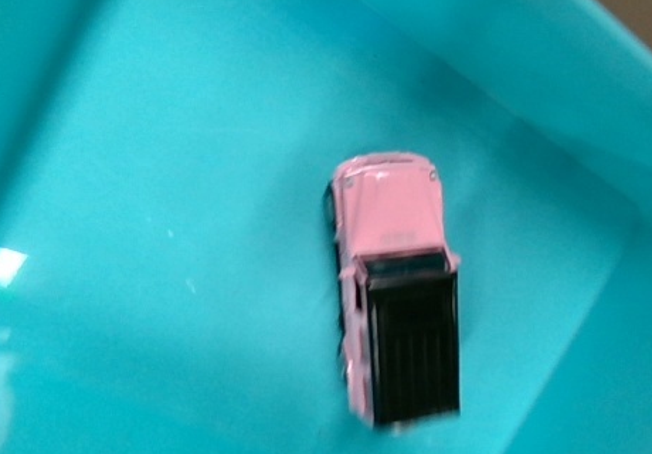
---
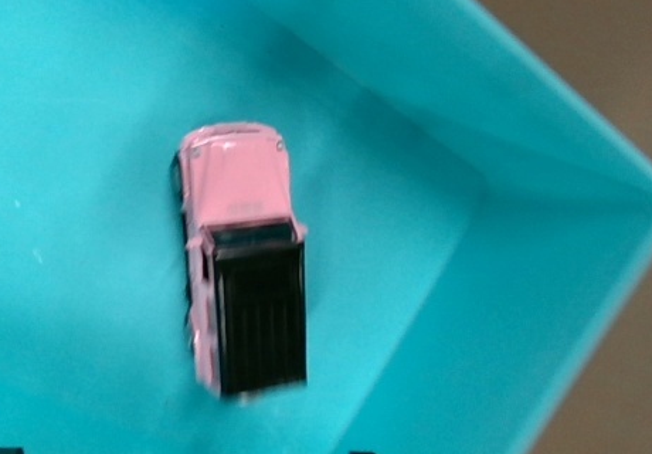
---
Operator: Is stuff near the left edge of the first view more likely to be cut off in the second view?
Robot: Yes.
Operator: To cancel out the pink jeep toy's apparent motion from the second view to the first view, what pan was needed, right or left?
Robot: Right.
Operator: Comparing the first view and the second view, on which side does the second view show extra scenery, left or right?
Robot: Right.
